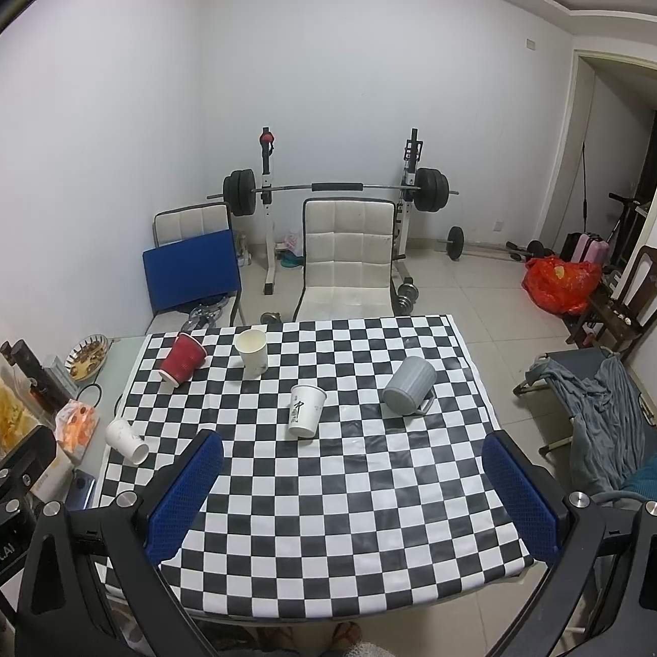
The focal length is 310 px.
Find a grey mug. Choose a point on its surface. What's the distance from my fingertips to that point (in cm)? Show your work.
Where the fingertips would meet: pixel (354, 428), depth ~ 12.9 cm
Grey mug: pixel (411, 382), depth ~ 61.7 cm
Ahead = object depth - fingertip depth = 61.7 - 12.9 = 48.8 cm
Right of the fingertips ~ 12.0 cm
Down from the fingertips ~ 4.3 cm
Total distance = sqrt(ahead**2 + right**2 + down**2) = sqrt(48.8**2 + 12.0**2 + 4.3**2) = 50.4 cm
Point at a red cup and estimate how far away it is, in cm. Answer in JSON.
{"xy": [187, 354], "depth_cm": 66.6}
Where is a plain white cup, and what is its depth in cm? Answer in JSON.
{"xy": [120, 434], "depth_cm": 49.6}
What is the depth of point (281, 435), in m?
0.606
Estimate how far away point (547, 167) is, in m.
2.150
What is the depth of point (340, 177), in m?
2.137
